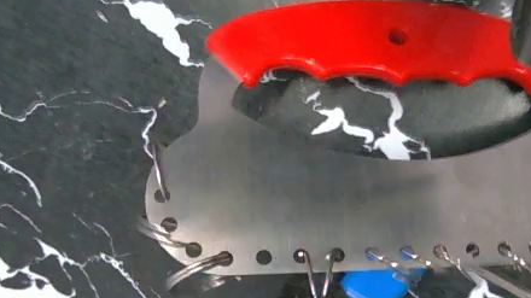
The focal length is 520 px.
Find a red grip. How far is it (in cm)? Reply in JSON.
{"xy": [396, 41], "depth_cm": 16.6}
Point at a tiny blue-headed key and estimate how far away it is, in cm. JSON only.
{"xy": [374, 287], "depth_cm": 17.8}
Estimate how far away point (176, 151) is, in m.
0.146
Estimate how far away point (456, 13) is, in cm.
16.8
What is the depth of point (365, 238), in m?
0.147
